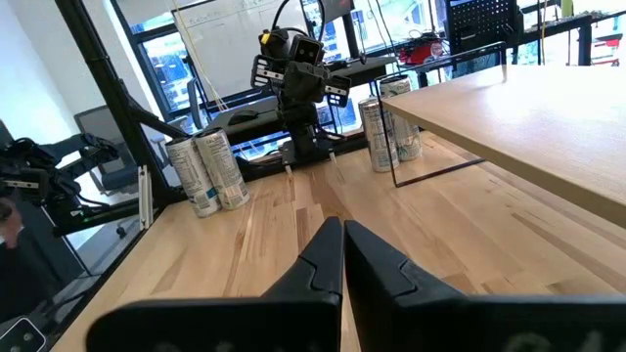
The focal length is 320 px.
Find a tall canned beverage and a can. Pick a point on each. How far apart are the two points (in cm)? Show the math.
Tall canned beverage: pixel (368, 106), depth ≈ 56.3 cm
Can: pixel (181, 148), depth ≈ 58.1 cm
Gap in the image plane ≈ 34.8 cm
Depth gap = 58.1 - 56.3 = 1.8 cm
Total distance = √(gap in the image plane² + depth gap²) = √(34.8² + 1.8²) = 34.8 cm
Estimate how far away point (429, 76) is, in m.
2.76
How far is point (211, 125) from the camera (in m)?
1.31
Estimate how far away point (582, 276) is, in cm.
28.0
